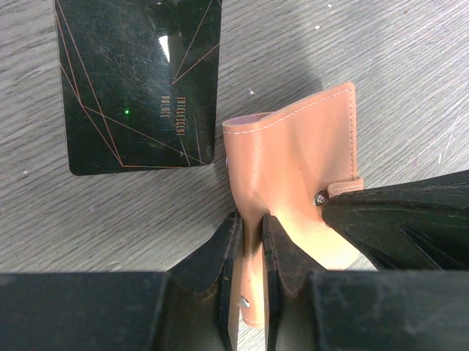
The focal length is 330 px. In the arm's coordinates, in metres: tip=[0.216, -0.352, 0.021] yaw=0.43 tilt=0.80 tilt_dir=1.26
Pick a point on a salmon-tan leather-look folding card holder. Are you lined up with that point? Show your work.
Salmon-tan leather-look folding card holder: at (290, 146)
Where the gripper would land if it went straight down: (239, 215)
Error right in the picture: about 0.013 m
Error up in the picture: about 0.036 m
Picture right, in the arm's axes = (cos(yaw), sin(yaw)) = (cos(0.43), sin(0.43)) = (0.909, 0.417)
Picture up, in the arm's axes = (-sin(yaw), cos(yaw)) = (-0.417, 0.909)
Move = error right * picture right + error up * picture up = 0.013 * (0.909, 0.417) + 0.036 * (-0.417, 0.909) = (-0.003, 0.038) m
New position = tip + move = (0.216, -0.352) + (-0.003, 0.038) = (0.213, -0.314) m
Distance to move = sqrt((-0.003)^2 + 0.038^2) = 0.038 m
Lined up (within 0.02 m)? 0.038 >= 0.02, so no
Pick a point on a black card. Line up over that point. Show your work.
Black card: at (139, 44)
Where the gripper would land if it went straight down: (239, 215)
Error right in the picture: about -0.040 m
Error up in the picture: about 0.074 m
Picture right, in the arm's axes = (cos(yaw), sin(yaw)) = (cos(0.43), sin(0.43)) = (0.909, 0.417)
Picture up, in the arm's axes = (-sin(yaw), cos(yaw)) = (-0.417, 0.909)
Move = error right * picture right + error up * picture up = -0.040 * (0.909, 0.417) + 0.074 * (-0.417, 0.909) = (-0.067, 0.051) m
New position = tip + move = (0.216, -0.352) + (-0.067, 0.051) = (0.149, -0.301) m
Distance to move = sqrt((-0.067)^2 + 0.051^2) = 0.084 m
Already lined up (within 0.02 m)? 0.084 >= 0.02, so no
